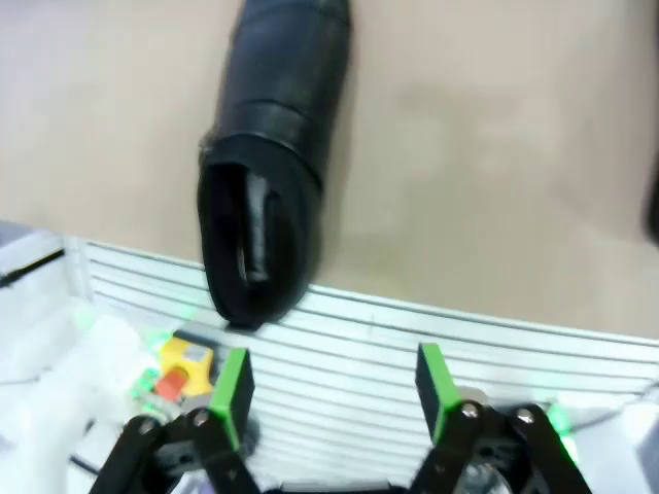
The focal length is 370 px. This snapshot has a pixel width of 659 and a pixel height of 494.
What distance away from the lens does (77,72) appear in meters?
0.281

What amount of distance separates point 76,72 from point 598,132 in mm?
465

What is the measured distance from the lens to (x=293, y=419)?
22.08 inches

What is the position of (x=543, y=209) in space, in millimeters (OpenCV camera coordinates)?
(159, -32, 247)

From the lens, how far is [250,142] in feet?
0.596

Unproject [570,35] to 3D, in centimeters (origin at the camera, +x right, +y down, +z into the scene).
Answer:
(17.2, -15.5, 19.4)

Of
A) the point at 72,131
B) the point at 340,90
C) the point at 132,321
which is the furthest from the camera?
the point at 132,321

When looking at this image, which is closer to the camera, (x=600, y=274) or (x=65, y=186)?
(x=600, y=274)

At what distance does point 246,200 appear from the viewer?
206mm

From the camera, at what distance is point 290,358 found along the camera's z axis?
0.515 meters

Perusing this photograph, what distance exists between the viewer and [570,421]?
0.451 meters

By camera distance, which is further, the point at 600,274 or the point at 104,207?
the point at 104,207

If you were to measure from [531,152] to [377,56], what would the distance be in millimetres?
129

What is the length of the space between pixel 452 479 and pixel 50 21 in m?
0.490

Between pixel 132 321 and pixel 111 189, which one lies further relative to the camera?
pixel 132 321

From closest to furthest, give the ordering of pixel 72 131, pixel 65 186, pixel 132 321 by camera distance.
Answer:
pixel 72 131 → pixel 65 186 → pixel 132 321

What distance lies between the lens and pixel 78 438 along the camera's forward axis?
0.406 m

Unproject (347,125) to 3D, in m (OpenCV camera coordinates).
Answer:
(0.013, -0.091, 0.256)

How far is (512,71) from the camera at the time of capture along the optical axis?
0.217 m

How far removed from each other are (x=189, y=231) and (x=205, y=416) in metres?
0.244

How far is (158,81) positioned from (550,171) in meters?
0.319

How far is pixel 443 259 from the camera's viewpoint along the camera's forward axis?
278 millimetres

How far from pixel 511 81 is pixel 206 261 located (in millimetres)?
233
